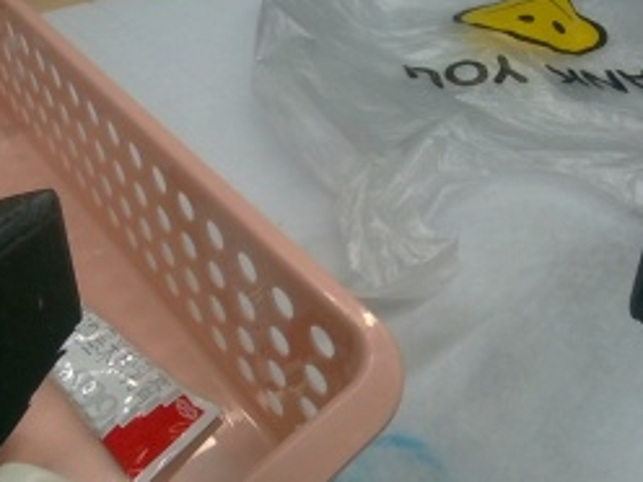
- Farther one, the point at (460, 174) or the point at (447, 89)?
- the point at (447, 89)
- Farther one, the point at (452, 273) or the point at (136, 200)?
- the point at (452, 273)
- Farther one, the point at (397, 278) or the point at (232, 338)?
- the point at (397, 278)
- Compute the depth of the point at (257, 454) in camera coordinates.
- 18.1 centimetres
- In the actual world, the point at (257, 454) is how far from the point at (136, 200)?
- 9.5 centimetres
